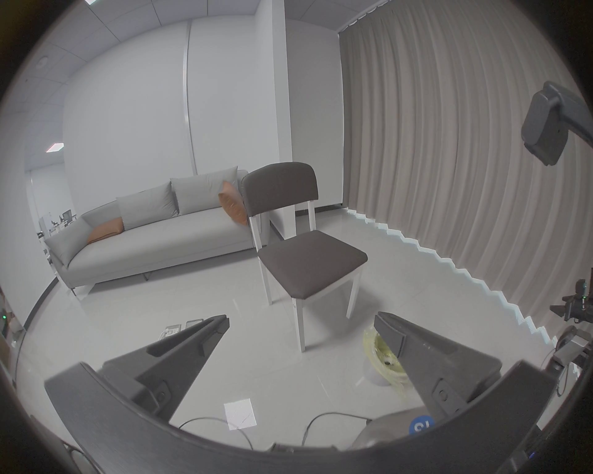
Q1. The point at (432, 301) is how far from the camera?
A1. About 0.83 m.

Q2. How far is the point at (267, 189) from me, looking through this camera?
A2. About 0.68 m.

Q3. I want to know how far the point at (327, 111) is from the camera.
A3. About 1.80 m.

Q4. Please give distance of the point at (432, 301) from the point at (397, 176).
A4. About 1.29 m.

